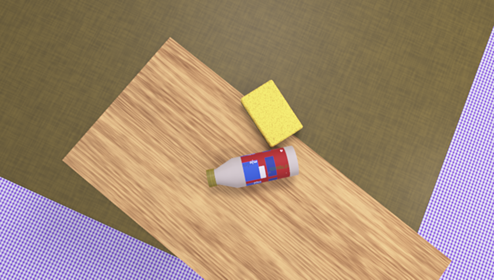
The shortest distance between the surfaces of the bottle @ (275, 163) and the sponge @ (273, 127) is 0.5 centimetres.
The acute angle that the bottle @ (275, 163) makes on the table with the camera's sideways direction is 12°.
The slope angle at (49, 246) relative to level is 0°.
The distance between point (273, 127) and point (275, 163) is 6.7 centimetres.
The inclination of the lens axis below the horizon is 84°.
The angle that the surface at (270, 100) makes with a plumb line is 90°.
